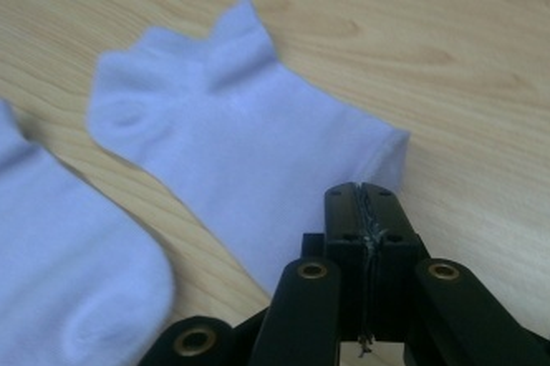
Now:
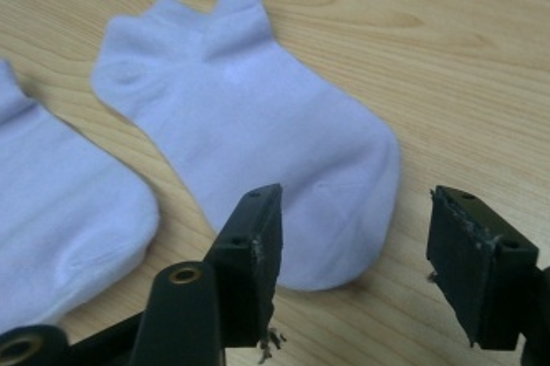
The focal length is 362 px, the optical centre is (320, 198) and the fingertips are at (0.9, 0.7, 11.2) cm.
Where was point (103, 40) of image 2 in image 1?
[95, 80]
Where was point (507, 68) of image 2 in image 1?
[547, 115]
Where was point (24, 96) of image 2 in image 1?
[23, 140]
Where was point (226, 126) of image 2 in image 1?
[244, 161]
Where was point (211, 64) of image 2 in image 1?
[216, 95]
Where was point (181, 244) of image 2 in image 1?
[198, 311]
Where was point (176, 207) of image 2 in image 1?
[191, 270]
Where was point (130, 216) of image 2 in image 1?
[141, 280]
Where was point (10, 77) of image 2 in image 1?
[9, 119]
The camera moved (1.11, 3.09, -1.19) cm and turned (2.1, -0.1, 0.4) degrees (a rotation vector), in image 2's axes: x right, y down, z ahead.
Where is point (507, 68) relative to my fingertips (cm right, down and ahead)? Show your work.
In image 1: (547, 115)
Lens distortion: small
Without the rotation = (547, 115) rotated by (-2.1, 0.1, -0.4) degrees = (546, 127)
Parallax in y = 127 - 68 = 59 px
Pixels from centre = 127 - 198 = -71 px
Depth = (focal length × move down - pixels from centre × move ahead) / parallax = (362 × 3.09 - (-71) × (-1.19)) / 59 = (1118.58 - 84.49) / 59 = 1034.09 / 59 = 17.5 cm
Right of the camera = (x - centre x) × depth / focal length = (507 - 320) × 17.5 / 362 = 9.0 cm
Down from the camera = (y - centre y) × depth / focal length = (68 - 198) × 17.5 / 362 = -6.3 cm
From the fingertips = (right, down, depth) - fingertips = (9.0, -6.3, 17.5) - (0.9, 0.7, 11.2) = (8.1, -7.0, 6.3) cm
Between the fingers? no
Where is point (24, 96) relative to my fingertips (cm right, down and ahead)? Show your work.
In image 1: (23, 140)
Lens distortion: small
Without the rotation = (23, 140) rotated by (-2.1, 0.1, -0.4) degrees = (25, 156)
Parallax in y = 156 - 96 = 60 px
Pixels from centre = 156 - 198 = -42 px
Depth = (focal length × move down - pixels from centre × move ahead) / parallax = (362 × 3.09 - (-42) × (-1.19)) / 60 = (1118.58 - 49.98) / 60 = 1068.6 / 60 = 17.8 cm
Right of the camera ≈ -14.8 cm
Down from the camera ≈ -5.1 cm
From the fingertips = (right, down, depth) - fingertips = (-14.8, -5.1, 17.8) - (0.9, 0.7, 11.2) = (-15.7, -5.8, 6.6) cm
Between the fingers? no
